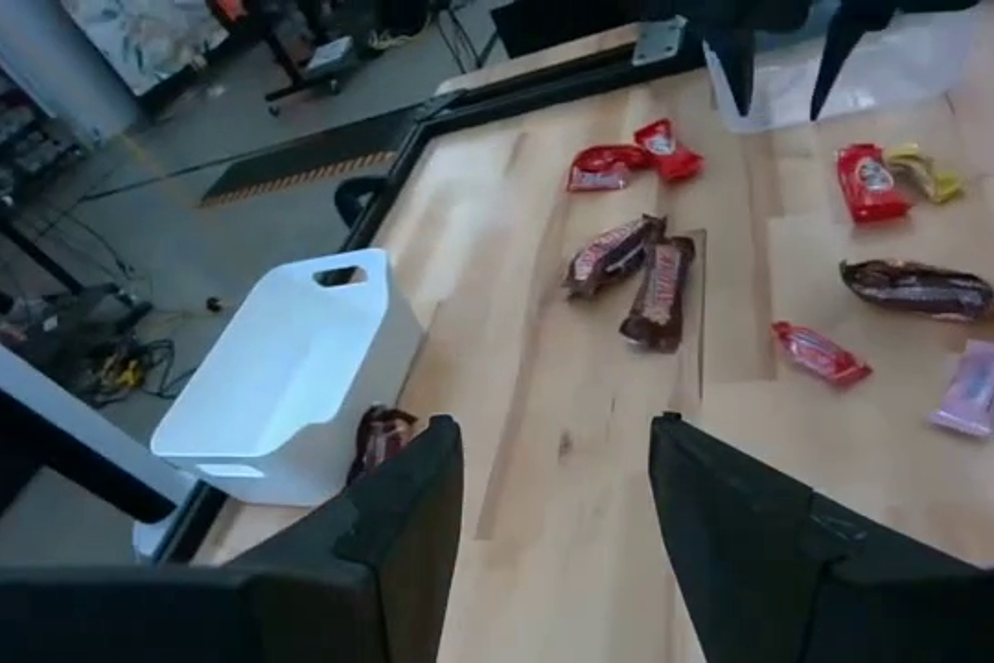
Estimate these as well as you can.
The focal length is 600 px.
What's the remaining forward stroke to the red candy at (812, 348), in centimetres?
23.0 centimetres in the pointing direction.
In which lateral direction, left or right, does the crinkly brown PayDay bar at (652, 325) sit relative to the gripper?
The crinkly brown PayDay bar at (652, 325)? right.
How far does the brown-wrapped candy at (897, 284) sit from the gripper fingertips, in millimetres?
My estimate: 322 millimetres.
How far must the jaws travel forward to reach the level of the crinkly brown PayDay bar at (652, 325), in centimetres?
28.2 centimetres ahead.
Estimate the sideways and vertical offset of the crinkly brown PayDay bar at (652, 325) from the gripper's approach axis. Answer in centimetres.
It's 8.8 centimetres right and 7.3 centimetres down.
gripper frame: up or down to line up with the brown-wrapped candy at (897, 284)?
Move down.
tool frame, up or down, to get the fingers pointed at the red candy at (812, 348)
The gripper should go down.
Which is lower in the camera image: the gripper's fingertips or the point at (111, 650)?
The point at (111, 650) is lower in the camera image.
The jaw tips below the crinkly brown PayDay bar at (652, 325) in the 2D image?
Yes.
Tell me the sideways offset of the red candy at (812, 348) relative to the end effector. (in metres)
Roughly 0.171 metres right.
